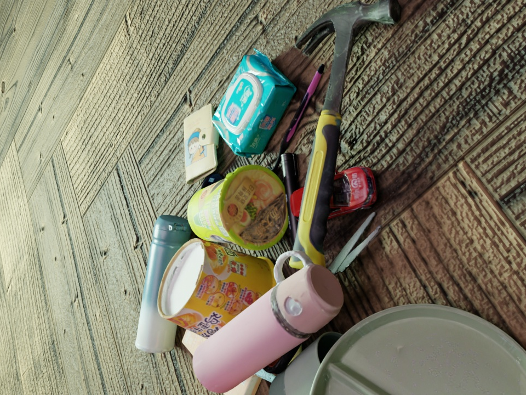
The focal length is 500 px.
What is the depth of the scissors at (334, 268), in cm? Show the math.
Edge pixels: (375, 214), (265, 378)
Physical span across the line of sight ≈ 24.1 cm
Span in pixels = √((375 − 265)² + (378 − 214)²) = 197 px
Distance from the camera = focal length × physical span / span in pixels = 500 × 24.1 / 197 = 61.2 cm
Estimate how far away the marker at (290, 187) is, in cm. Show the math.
Edge pixels: (281, 154), (292, 244)
Physical span across the line of sight ≈ 12.0 cm
Span in pixels = √((292 − 281)² + (244 − 154)²) = 91 px
Distance from the camera = focal length × physical span / span in pixels = 500 × 12.0 / 91 = 65.9 cm
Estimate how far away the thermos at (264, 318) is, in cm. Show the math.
Edge pixels: (324, 266), (211, 391)
Physical span across the line of sight ≈ 18.7 cm
Span in pixels = √((324 − 211)² + (391 − 266)²) = 169 px
Distance from the camera = focal length × physical span / span in pixels = 500 × 18.7 / 169 = 55.3 cm
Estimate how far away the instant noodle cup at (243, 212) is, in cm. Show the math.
Edge pixels: (187, 209), (287, 209)
Physical span across the line of sight ≈ 13.9 cm
Span in pixels = 287 − 187 = 100 px
Distance from the camera = focal length × physical span / span in pixels = 500 × 13.9 / 100 = 69.5 cm
